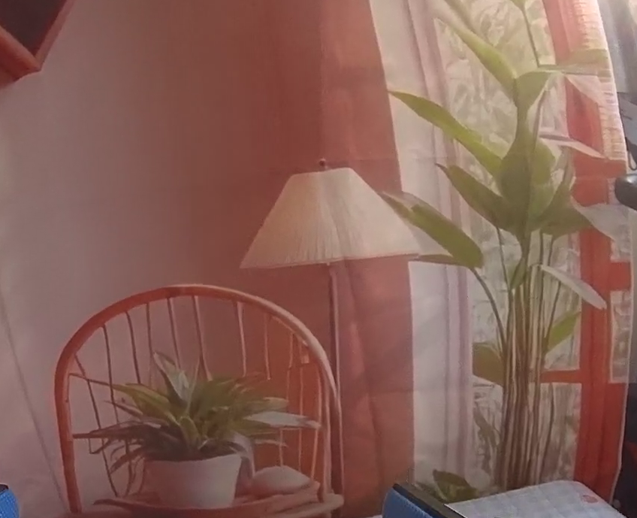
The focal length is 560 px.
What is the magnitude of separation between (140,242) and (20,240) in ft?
0.575

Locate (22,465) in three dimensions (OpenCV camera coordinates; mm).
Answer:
(-454, 314, 738)

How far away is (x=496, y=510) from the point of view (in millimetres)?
668

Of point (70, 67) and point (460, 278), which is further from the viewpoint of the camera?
point (460, 278)

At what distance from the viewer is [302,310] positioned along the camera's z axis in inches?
29.97

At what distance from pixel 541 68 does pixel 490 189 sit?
0.212 metres

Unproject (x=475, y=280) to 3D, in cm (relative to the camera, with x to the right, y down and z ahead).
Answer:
(22.6, 2.5, 78.8)

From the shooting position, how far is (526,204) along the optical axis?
0.783m

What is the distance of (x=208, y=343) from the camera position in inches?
29.54

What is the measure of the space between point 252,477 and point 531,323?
48.1 cm

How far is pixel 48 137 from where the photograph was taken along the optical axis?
695 mm

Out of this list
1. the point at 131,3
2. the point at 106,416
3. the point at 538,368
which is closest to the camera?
the point at 131,3

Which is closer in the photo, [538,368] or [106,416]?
[106,416]

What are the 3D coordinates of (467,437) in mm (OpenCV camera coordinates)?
(239, 263, 819)

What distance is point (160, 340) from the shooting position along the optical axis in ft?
2.431

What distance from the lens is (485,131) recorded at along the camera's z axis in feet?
2.507

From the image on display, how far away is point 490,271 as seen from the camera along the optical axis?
788mm

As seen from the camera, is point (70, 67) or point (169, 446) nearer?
point (70, 67)

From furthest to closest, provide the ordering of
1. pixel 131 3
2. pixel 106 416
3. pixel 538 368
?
1. pixel 538 368
2. pixel 106 416
3. pixel 131 3

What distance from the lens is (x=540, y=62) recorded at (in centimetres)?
76.3

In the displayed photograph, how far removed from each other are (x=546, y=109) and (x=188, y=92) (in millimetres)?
511

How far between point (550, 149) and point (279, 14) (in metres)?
0.425

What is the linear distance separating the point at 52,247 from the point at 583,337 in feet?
2.632
